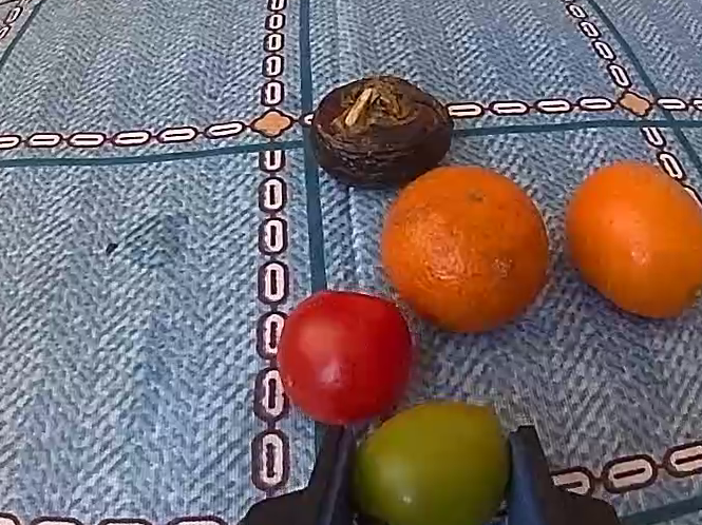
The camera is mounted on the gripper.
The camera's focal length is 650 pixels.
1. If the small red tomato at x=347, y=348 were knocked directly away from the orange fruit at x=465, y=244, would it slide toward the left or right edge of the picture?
left
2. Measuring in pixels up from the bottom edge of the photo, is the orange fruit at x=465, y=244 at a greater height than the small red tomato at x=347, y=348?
yes
